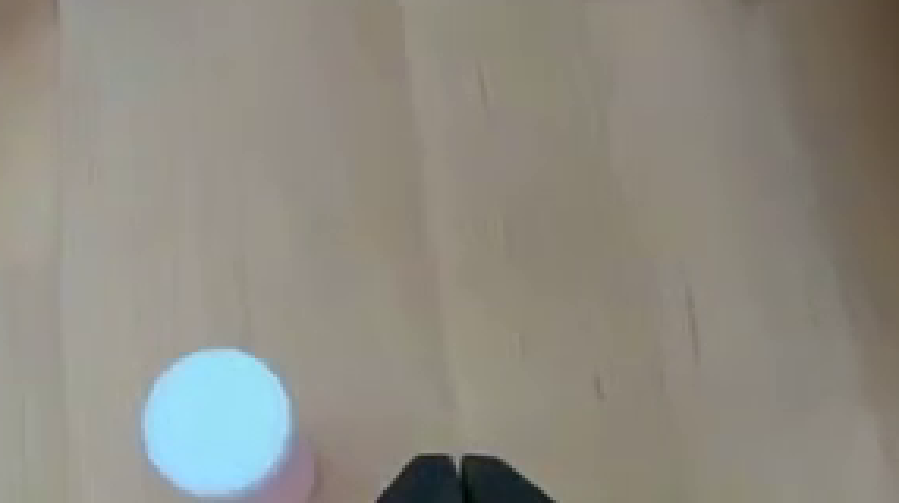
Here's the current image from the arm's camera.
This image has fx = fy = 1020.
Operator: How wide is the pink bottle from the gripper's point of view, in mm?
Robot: 28 mm
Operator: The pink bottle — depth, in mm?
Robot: 177 mm
